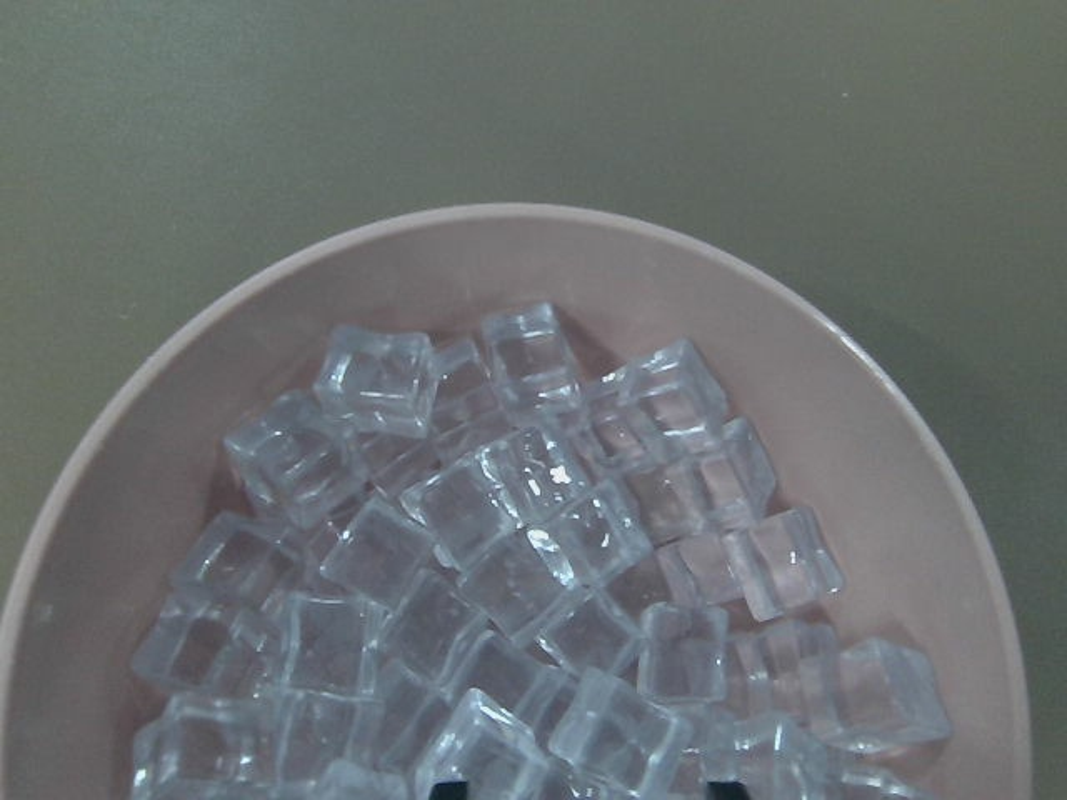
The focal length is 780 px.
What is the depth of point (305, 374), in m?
0.187
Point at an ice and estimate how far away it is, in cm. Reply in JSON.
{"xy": [375, 384], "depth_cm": 18.1}
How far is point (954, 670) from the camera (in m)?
0.180
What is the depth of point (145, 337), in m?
0.245
